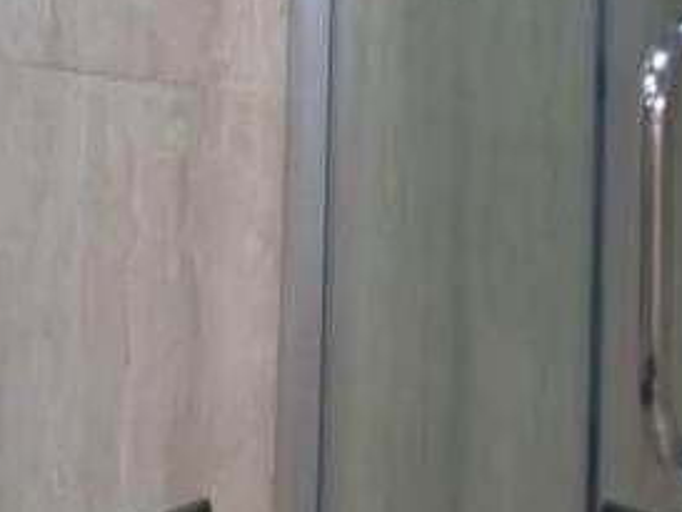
The real-world distance between the surface at 308,176 and the surface at 358,101 is approximately 70 mm.
The surface at 593,295 has a depth from the camera of 397 mm.
The z-distance from the camera to the surface at 281,328 is 724 mm.
Going straight from the surface at 593,295 to the surface at 86,213 covers 428 mm.
The picture puts the surface at 308,176 at a depth of 719 mm.
A string stretched from the surface at 271,166 to the surface at 76,388 would measure 217 mm.
In camera coordinates, the surface at 271,166 has a depth of 725 mm.
